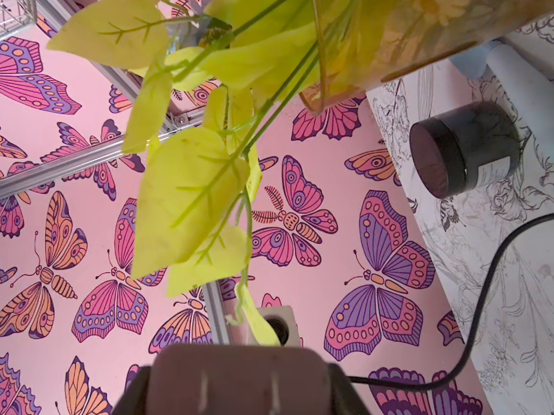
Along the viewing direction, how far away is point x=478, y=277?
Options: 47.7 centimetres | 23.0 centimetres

47.7 centimetres

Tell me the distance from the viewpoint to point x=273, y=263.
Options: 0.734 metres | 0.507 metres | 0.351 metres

0.734 metres

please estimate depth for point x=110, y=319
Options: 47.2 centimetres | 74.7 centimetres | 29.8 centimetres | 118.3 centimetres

74.7 centimetres

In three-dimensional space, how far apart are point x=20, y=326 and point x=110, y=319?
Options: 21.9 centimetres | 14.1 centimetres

21.9 centimetres

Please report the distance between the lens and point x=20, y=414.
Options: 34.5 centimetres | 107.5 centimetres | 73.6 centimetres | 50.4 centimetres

73.6 centimetres

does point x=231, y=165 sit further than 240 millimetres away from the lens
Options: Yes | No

No

